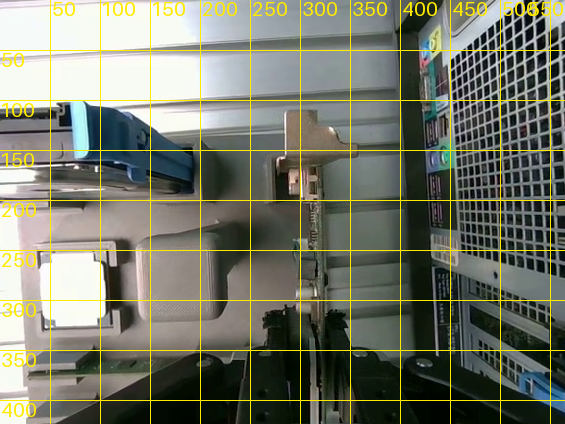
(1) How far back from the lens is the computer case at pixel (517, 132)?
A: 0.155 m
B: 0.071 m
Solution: A
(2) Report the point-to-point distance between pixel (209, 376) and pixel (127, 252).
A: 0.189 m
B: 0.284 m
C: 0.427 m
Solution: A
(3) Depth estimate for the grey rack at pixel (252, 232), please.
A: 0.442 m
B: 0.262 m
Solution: B
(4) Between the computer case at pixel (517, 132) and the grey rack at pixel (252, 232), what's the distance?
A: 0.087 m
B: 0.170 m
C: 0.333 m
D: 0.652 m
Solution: B
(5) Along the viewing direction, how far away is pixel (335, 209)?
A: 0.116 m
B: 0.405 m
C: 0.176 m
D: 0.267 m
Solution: D
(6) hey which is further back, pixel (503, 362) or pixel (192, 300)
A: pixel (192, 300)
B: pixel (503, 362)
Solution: B
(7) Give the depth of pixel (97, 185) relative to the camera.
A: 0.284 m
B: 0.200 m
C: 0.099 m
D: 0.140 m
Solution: D
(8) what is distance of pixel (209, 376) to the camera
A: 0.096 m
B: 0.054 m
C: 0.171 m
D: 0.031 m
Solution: A
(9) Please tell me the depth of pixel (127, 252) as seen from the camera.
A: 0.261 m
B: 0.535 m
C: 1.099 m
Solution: A
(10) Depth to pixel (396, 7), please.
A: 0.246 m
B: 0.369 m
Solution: A
